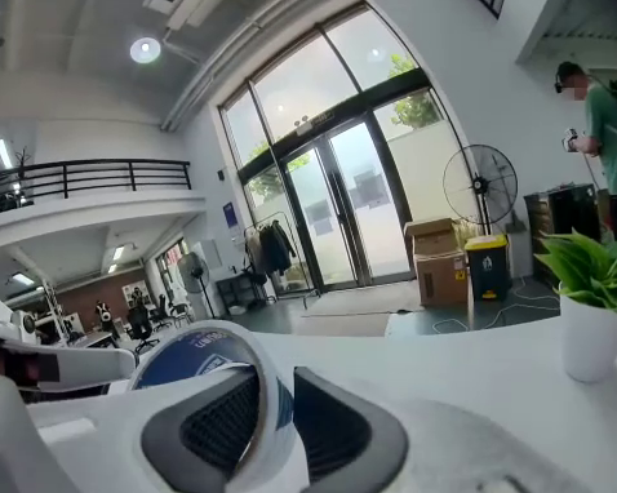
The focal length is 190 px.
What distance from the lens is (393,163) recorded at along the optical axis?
2523mm

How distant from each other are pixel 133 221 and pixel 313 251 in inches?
135.22

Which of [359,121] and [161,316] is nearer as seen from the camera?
[359,121]

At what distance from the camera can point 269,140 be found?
3.303 m

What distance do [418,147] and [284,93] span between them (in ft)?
7.805

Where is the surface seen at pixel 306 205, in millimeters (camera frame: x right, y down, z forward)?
(-26, -680, 3265)

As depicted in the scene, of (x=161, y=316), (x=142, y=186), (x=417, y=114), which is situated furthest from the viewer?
(x=161, y=316)

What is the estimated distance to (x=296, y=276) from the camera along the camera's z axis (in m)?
3.672

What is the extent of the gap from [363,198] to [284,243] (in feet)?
4.436

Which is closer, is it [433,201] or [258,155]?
[433,201]

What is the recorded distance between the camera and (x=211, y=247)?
3974 mm

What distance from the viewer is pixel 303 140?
9.863 ft

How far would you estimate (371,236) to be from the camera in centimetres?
286.1

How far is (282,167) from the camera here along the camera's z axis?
10.842 ft

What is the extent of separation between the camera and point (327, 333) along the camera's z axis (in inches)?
76.28

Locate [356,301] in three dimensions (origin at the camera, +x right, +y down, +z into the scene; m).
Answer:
(0.668, 0.729, 2.568)

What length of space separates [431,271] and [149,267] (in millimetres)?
8526

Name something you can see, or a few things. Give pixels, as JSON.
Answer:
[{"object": "small potted plant", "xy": [606, 283]}, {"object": "blue core", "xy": [186, 356]}]
